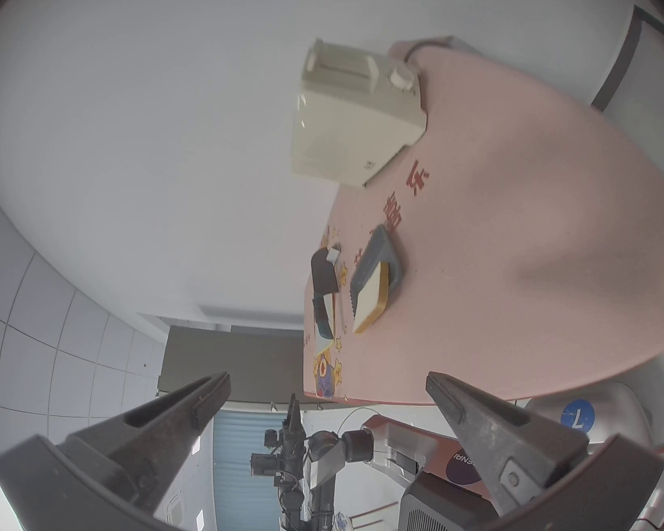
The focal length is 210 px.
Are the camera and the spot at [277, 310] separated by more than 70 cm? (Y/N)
Y.
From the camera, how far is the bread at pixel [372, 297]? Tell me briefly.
Close to 29.5 cm.
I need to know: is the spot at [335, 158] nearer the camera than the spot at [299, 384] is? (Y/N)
Y.
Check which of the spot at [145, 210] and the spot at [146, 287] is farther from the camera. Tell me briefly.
The spot at [146, 287], it's more distant.
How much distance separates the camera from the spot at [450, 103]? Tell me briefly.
Maybe 18.3 cm.
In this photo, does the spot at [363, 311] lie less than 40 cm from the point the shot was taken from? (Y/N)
Y.
